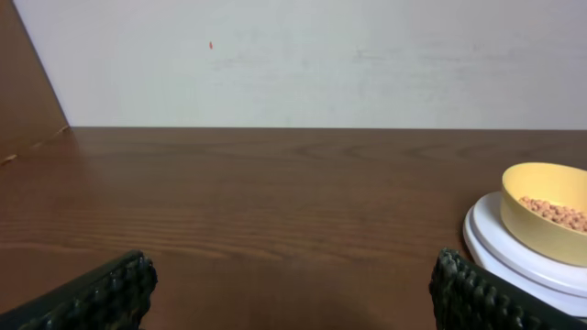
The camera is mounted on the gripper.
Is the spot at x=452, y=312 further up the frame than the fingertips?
no

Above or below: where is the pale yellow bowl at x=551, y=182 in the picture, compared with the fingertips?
above

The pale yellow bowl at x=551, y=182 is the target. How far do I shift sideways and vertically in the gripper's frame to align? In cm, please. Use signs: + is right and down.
[28.2, 8.7]

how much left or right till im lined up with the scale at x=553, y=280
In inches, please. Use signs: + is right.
8.9

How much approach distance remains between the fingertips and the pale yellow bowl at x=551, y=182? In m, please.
0.213

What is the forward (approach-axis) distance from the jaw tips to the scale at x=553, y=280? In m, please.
0.118

